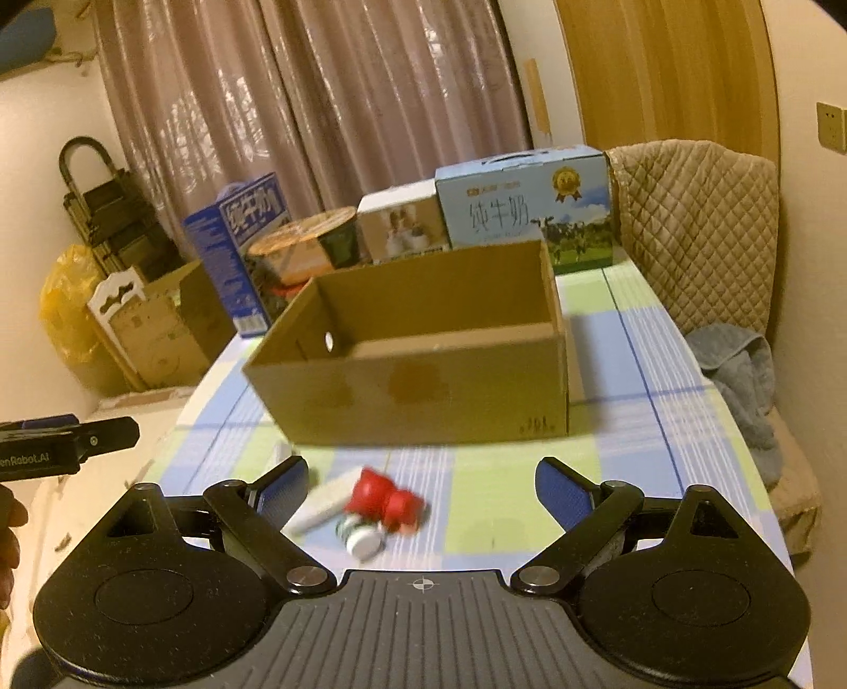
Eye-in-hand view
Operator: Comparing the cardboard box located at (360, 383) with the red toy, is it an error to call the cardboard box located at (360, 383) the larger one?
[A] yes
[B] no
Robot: [B]
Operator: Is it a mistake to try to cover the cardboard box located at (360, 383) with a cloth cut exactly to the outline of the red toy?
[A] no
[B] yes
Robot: [B]
